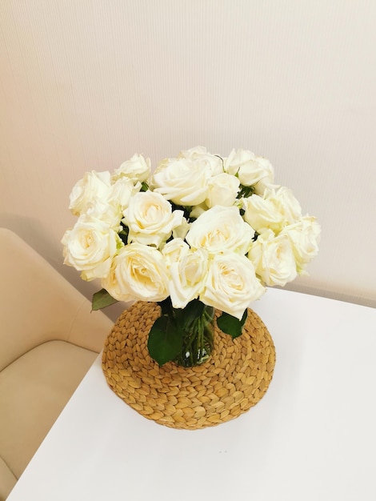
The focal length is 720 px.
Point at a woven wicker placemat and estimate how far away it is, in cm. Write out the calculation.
Position in the image: (187, 385)
Endpoints: (102, 366), (270, 380)
Size in the image = sqrt((270 - 102)**2 + (380 - 366)**2) = 169 px
Actual size ~ 28.3 cm
Distance from the camera = focal length * actual size / size in the image = 720 * 28.3 / 169 = 120.6 cm
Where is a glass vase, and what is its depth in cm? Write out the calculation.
Position in the image: (196, 337)
Endpoints: (189, 366), (205, 305)
Size in the image = sqrt((205 - 189)**2 + (366 - 305)**2) = 63 px
Actual size ~ 10.7 cm
Distance from the camera = focal length * actual size / size in the image = 720 * 10.7 / 63 = 122.3 cm
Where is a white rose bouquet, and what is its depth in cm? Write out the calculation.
Position in the image: (189, 242)
Endpoints: (64, 245), (316, 240)
Size in the image = sqrt((316 - 64)**2 + (245 - 240)**2) = 252 px
Actual size ~ 36.2 cm
Distance from the camera = focal length * actual size / size in the image = 720 * 36.2 / 252 = 103.4 cm
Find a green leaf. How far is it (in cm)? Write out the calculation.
Position in the image: (164, 340)
Endpoints: (162, 364), (166, 316)
Size in the image = sqrt((166 - 162)**2 + (364 - 316)**2) = 48 px
Actual size ~ 7.5 cm
Distance from the camera = focal length * actual size / size in the image = 720 * 7.5 / 48 = 112.5 cm
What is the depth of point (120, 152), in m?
1.430
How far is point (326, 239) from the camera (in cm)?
137.2
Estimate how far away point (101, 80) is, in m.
1.341
